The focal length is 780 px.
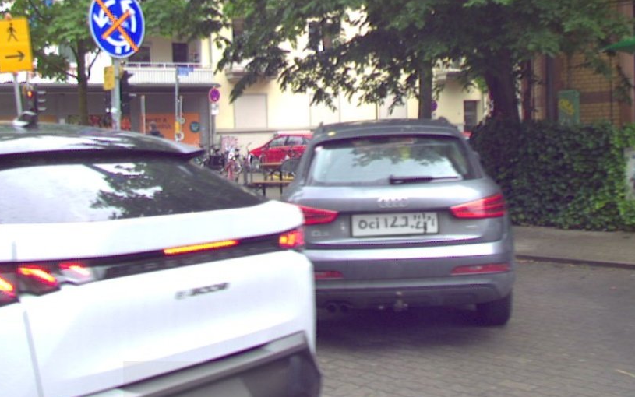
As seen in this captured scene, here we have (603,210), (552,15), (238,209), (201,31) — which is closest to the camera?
(238,209)

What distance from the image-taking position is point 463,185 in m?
5.28

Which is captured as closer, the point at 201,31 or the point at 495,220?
the point at 495,220

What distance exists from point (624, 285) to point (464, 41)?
4.11 m

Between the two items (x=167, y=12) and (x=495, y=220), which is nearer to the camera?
(x=495, y=220)

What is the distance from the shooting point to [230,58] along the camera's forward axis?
45.4 feet

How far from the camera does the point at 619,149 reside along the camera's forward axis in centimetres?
944

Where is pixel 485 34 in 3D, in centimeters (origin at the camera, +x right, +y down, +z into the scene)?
(209, -199, 966)

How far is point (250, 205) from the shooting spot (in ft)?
9.70

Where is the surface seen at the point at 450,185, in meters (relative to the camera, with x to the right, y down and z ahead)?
(0.91, -0.09, 5.36)

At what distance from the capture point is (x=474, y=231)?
5.32 m

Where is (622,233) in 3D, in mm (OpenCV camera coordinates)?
(3566, 399, 9242)

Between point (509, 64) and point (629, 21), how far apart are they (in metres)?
1.67

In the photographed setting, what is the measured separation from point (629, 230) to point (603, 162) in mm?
872

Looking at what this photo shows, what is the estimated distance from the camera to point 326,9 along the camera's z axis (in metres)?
8.77

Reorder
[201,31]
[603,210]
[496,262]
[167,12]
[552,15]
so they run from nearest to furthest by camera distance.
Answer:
[496,262]
[603,210]
[552,15]
[201,31]
[167,12]

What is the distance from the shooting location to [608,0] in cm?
896

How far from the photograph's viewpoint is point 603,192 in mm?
9612

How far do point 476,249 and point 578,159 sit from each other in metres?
5.17

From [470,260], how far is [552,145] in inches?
212

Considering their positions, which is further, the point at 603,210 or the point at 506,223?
the point at 603,210

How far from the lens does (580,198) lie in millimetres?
9977

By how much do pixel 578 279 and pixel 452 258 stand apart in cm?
294
